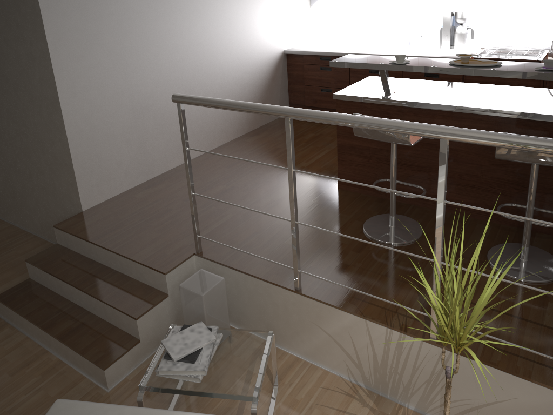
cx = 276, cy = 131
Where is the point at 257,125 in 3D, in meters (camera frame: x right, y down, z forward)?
(-0.22, -0.07, 5.49)

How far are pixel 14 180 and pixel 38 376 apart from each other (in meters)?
2.05

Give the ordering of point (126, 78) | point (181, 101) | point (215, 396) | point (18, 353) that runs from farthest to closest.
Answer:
point (126, 78)
point (18, 353)
point (181, 101)
point (215, 396)

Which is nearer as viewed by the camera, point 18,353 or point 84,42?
point 18,353

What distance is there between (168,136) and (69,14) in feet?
4.56

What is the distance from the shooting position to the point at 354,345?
2491 millimetres

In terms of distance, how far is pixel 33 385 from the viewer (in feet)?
8.79

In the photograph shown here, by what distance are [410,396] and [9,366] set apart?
2310mm

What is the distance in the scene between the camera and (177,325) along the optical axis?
249 centimetres

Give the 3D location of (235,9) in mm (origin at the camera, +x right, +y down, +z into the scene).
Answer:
(-423, -1262, 4905)

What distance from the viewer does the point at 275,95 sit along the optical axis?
571 centimetres

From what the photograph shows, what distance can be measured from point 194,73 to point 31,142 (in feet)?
5.04

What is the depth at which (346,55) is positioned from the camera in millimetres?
3501

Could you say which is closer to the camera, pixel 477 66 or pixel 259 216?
pixel 477 66

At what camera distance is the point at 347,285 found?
8.68ft

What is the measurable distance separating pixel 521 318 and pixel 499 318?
102mm

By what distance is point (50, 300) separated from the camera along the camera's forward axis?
10.4ft

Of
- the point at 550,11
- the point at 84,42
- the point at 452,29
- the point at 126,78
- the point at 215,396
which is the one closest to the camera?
the point at 215,396

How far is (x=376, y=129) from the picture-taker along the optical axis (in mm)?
2060

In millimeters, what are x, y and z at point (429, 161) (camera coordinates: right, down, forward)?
(1071, 211, 3319)

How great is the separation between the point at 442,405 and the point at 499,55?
146 inches

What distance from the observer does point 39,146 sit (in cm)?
380
